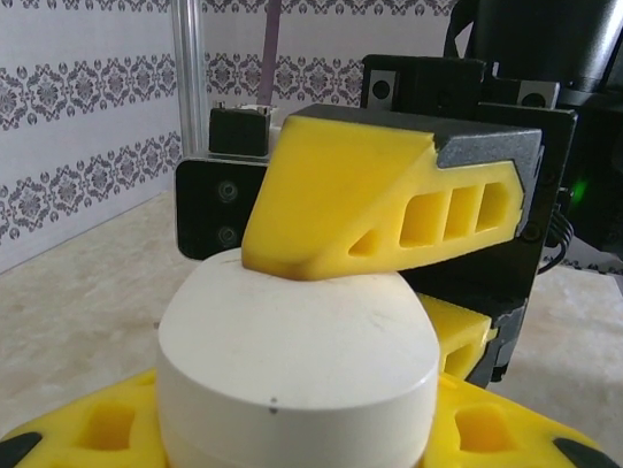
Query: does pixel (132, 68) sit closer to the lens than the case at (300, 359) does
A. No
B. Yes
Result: A
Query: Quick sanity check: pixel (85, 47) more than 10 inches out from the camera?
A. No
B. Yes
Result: B
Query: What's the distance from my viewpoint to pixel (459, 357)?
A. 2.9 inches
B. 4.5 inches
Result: B
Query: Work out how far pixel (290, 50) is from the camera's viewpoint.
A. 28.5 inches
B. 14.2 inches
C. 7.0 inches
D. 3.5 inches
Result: A
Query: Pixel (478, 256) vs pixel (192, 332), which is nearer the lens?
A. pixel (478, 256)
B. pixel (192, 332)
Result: B
